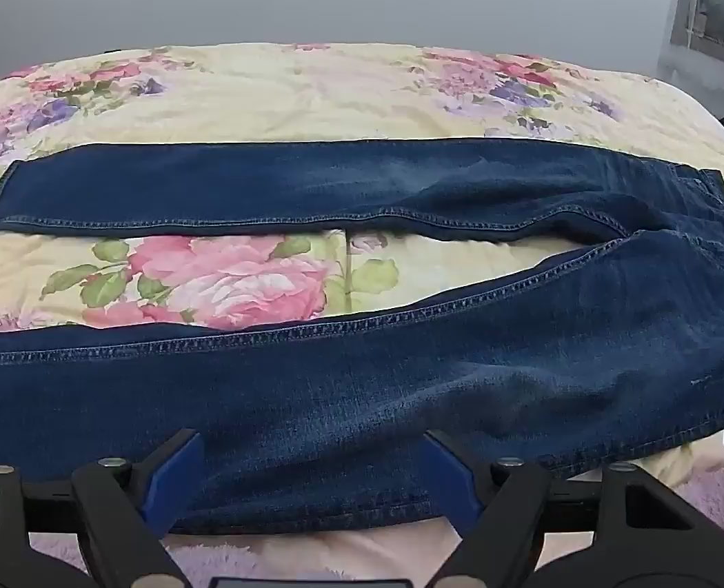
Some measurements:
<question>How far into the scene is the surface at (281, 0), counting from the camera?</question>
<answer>71.9 inches</answer>
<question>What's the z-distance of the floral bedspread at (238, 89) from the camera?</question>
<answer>30.6 inches</answer>
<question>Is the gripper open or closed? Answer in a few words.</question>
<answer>It is open.</answer>
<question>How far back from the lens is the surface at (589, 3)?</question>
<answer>71.8 inches</answer>
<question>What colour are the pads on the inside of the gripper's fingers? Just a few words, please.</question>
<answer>Blue.</answer>
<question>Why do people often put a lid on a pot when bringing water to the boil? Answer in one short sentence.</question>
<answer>The lid traps heat, so the water boils faster.</answer>
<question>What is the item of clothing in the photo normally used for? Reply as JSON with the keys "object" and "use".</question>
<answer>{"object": "jeans", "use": "worn to cover the legs and lower body"}</answer>
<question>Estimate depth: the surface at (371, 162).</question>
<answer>23.8 inches</answer>
